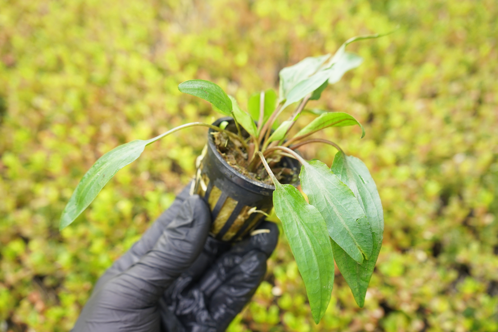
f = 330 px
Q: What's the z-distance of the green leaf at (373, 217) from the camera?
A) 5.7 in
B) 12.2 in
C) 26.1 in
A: A
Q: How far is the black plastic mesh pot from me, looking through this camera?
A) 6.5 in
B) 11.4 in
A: A
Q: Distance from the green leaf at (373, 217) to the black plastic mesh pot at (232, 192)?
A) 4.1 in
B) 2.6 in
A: B
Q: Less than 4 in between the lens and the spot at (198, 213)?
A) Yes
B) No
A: B
